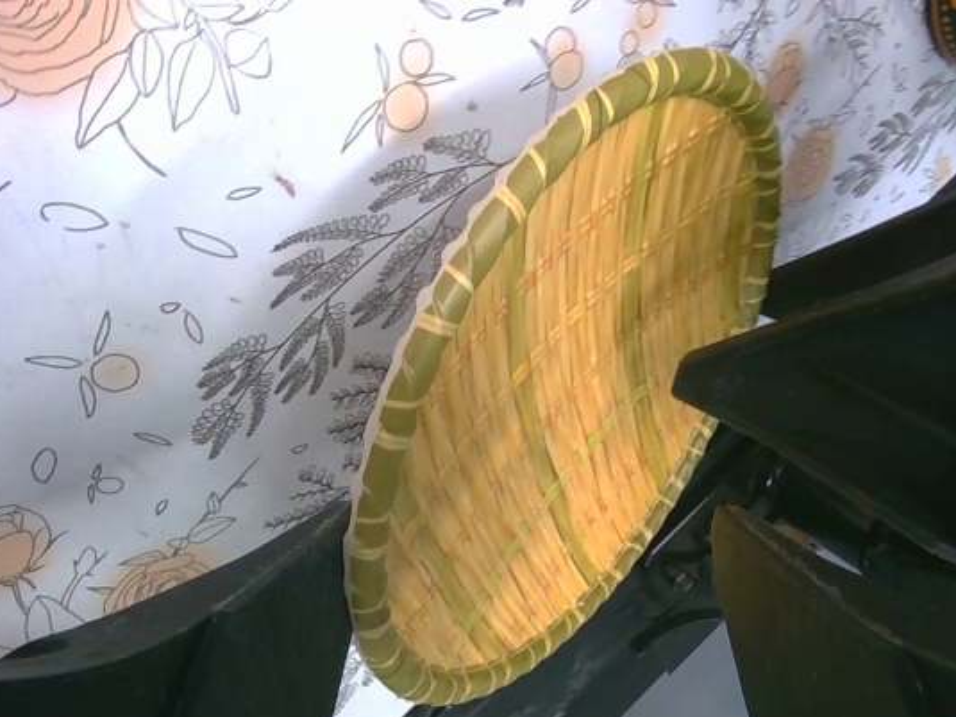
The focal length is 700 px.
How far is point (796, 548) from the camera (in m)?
0.116
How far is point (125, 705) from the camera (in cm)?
6.5
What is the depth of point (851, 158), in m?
0.275
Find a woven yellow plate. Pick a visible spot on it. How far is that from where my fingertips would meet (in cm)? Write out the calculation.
Where the fingertips would meet: pixel (538, 520), depth ≈ 14.9 cm
Woven yellow plate: pixel (533, 451), depth ≈ 20.4 cm
Forward = object depth - fingertip depth = 20.4 - 14.9 = 5.5 cm
Right of the fingertips ≈ -0.2 cm
Down from the fingertips ≈ -1.3 cm
Total distance = √(forward² + right² + down²) = √(5.5² + (-0.2)² + (-1.3)²) = 5.7 cm
